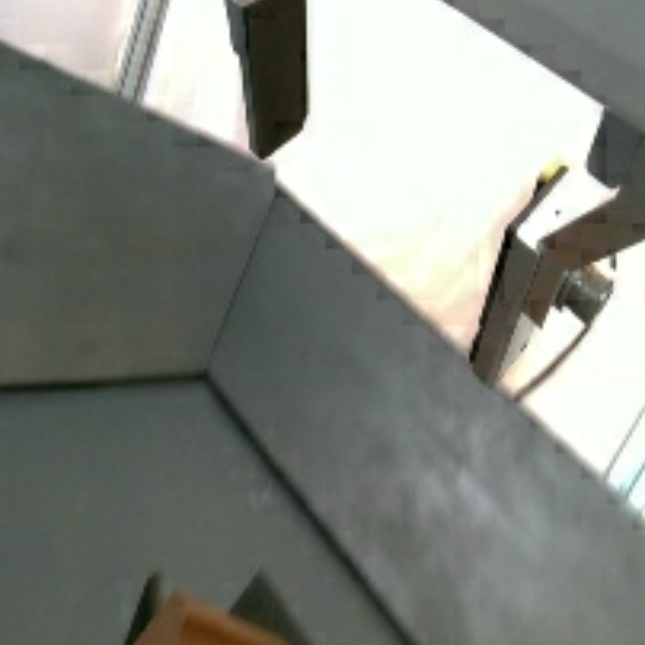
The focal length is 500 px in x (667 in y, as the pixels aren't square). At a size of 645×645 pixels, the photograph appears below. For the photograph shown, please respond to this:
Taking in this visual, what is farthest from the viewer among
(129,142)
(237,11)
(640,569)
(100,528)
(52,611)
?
(129,142)

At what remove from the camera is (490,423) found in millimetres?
483

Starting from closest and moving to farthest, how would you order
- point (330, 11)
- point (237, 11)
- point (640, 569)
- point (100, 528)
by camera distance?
point (237, 11), point (100, 528), point (640, 569), point (330, 11)

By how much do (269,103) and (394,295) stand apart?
0.429 meters

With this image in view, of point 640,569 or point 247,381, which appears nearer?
point 640,569

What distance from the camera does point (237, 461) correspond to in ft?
1.544

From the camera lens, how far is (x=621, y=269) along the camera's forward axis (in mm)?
529

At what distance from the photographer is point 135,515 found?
362 millimetres

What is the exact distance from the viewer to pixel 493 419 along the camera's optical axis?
1.586ft

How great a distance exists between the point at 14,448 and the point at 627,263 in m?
0.581

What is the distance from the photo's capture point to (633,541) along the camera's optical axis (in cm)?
42.0

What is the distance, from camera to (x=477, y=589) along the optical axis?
411 mm

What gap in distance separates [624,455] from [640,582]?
0.365 ft

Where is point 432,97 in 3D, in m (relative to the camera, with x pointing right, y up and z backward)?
(0.146, 0.223, -0.655)

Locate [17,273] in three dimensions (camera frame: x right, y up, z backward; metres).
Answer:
(-0.235, 0.029, -0.393)

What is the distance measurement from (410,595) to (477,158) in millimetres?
392

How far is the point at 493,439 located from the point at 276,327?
244 mm

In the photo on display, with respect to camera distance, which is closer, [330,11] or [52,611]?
[52,611]

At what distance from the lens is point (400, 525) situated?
0.442 metres

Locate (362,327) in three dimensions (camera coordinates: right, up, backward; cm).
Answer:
(4.4, -0.4, -54.7)

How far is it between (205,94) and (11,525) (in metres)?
0.672

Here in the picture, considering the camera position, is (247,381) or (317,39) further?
(317,39)

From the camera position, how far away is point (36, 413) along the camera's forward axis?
384 millimetres
